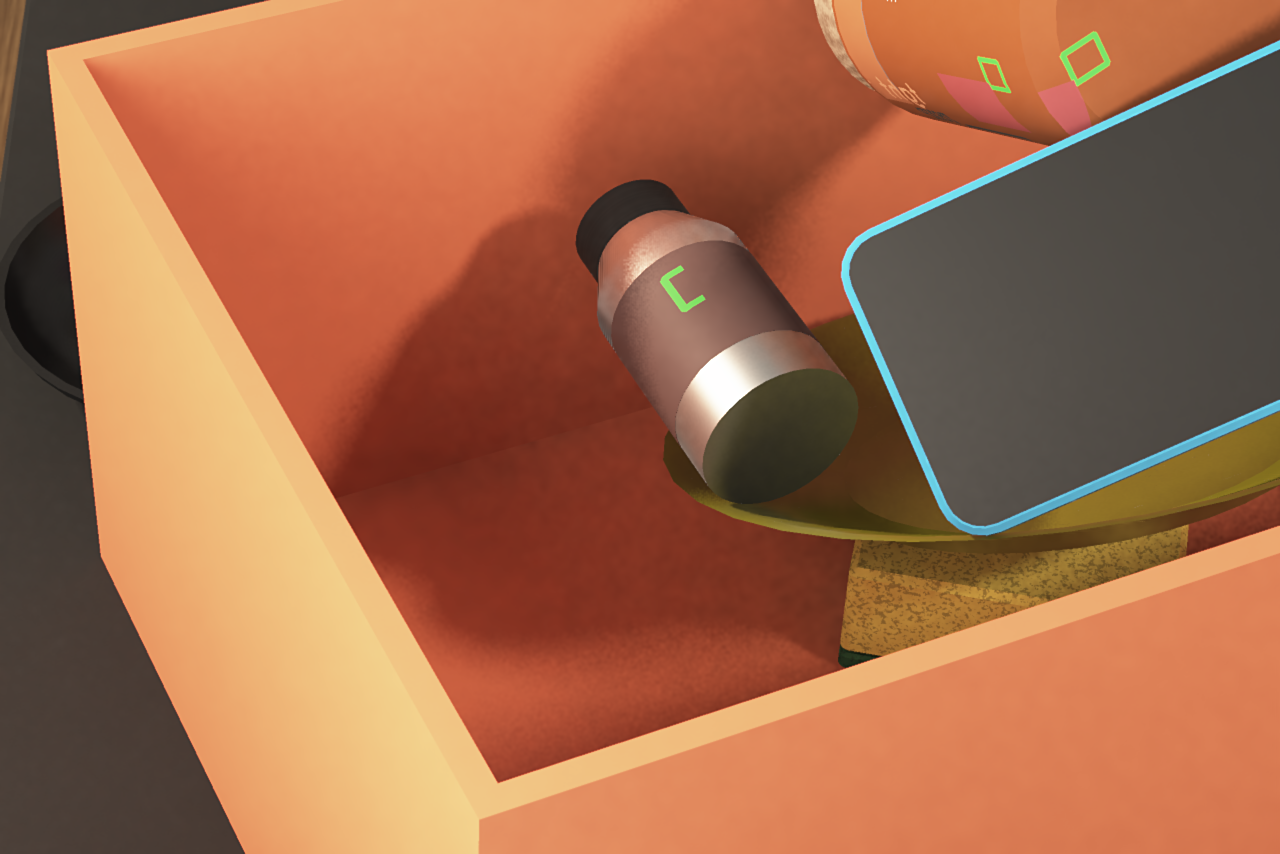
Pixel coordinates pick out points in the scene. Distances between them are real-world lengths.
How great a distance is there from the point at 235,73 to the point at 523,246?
112 mm

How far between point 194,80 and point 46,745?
179mm

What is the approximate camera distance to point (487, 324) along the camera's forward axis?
2.749ft

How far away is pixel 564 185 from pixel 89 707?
18.7 cm

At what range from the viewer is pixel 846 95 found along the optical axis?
2.766 feet

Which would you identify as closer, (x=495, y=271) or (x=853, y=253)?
(x=853, y=253)

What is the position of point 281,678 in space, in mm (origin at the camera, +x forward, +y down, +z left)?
(673, 56, 80)

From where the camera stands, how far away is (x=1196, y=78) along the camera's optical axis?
2.282ft

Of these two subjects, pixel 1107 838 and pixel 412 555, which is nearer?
pixel 1107 838

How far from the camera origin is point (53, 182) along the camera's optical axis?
96.0 centimetres

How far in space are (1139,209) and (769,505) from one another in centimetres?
12.8

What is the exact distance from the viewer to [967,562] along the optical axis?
2.606ft

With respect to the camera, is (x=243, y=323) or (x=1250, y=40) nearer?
(x=1250, y=40)

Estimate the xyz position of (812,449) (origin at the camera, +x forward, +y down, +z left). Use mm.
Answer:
(745, 6, -42)

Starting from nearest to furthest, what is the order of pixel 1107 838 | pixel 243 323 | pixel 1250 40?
1. pixel 1107 838
2. pixel 1250 40
3. pixel 243 323

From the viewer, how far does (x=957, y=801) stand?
621mm

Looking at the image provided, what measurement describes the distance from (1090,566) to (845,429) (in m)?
0.091

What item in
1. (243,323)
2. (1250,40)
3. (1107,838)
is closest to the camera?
(1107,838)

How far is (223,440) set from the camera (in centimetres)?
66.3

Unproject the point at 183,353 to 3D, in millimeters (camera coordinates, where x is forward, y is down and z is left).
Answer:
(676, -16, 102)

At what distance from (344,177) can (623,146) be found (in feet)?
0.267

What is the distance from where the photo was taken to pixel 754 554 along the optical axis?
33.30 inches

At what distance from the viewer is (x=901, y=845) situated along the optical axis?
622 mm
